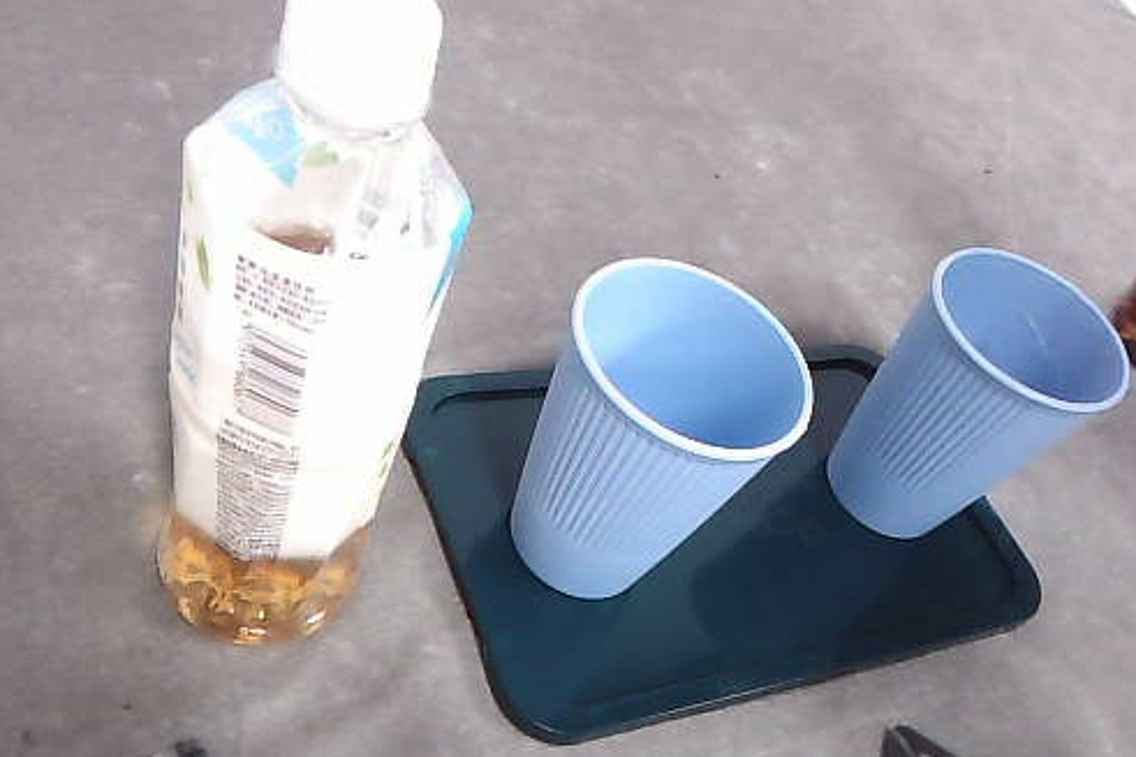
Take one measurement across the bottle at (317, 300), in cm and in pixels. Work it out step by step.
Real size ≈ 6.1 cm
Edge pixels: (176, 292), (437, 308)
Size in pixels = √((437 - 176)² + (308 - 292)²) = 261 px
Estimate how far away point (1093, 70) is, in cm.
83.4
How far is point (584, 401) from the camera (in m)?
0.322
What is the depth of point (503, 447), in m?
0.423
